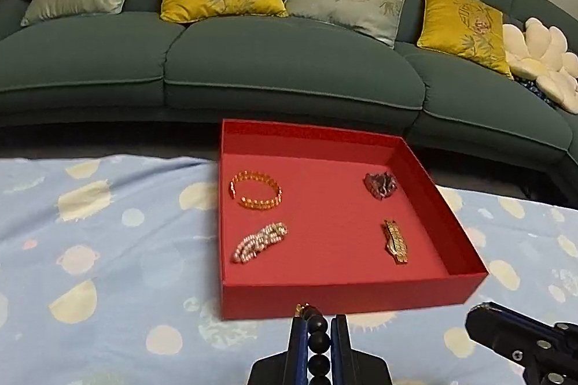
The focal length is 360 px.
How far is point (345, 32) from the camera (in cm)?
103.7
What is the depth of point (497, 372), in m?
0.293
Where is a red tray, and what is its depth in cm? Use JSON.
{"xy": [334, 262], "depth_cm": 34.5}
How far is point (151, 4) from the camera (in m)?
0.946
